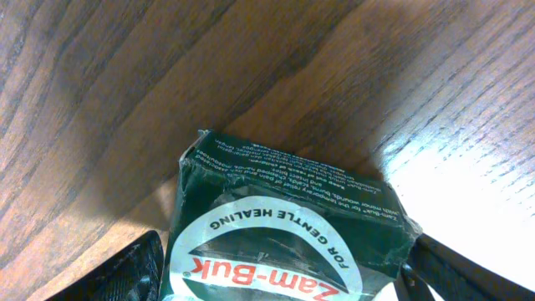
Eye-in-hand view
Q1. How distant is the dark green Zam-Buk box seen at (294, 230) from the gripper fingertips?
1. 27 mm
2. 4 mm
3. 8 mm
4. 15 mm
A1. 1

